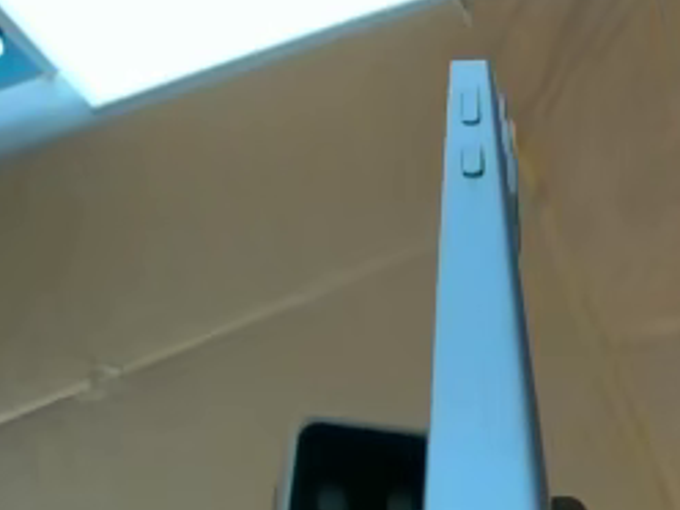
Please tell me the depth of the spot at (86, 250) as seen from the camera. Give it in cm. about 76.1 cm
how far away is the spot at (9, 404) from the camera in this shot
Give it in cm. about 74.4 cm
Please estimate how far the spot at (67, 256) lies from the spot at (442, 108). Give it in cm. about 34.2 cm
Depth of the spot at (670, 440) from the viewer (cm)? about 69.8 cm
What's the length of the vector from the spot at (26, 412) to the spot at (86, 250) (cm)? about 13.6 cm
Please tell me the depth of the spot at (67, 256) as seen from the camera. Give it in cm. about 76.0 cm
How far does the camera sit from the spot at (17, 47) (cm)? about 70.4 cm
Estimate the distance that separates the spot at (17, 47) and the spot at (9, 404). Give it in cm. about 27.7 cm
